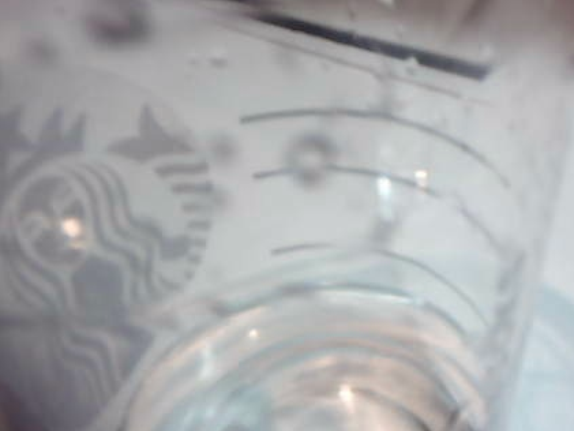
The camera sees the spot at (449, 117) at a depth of 10.9 inches.
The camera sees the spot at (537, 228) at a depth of 8.3 inches.
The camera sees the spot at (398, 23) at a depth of 13.7 inches.
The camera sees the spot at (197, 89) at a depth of 12.7 inches.
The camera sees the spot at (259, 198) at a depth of 10.1 inches.
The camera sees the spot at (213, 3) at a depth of 14.9 inches.
